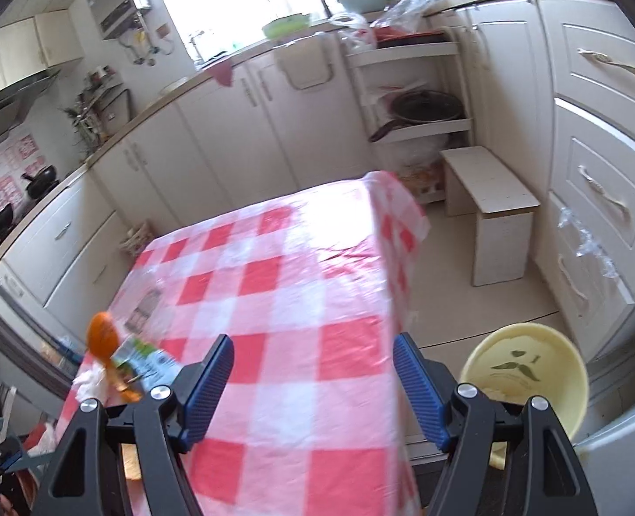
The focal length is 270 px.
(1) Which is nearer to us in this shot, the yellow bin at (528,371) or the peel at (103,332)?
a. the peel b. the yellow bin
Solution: a
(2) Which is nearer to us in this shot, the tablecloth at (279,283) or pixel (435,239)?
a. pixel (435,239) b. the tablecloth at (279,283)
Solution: b
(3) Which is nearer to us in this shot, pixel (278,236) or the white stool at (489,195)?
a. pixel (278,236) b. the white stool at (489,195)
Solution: a
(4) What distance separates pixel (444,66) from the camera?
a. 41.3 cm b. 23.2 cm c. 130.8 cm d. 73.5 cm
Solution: d
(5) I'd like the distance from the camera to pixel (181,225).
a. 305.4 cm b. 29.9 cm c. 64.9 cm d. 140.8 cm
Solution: d
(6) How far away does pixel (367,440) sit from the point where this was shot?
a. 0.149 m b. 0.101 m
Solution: a
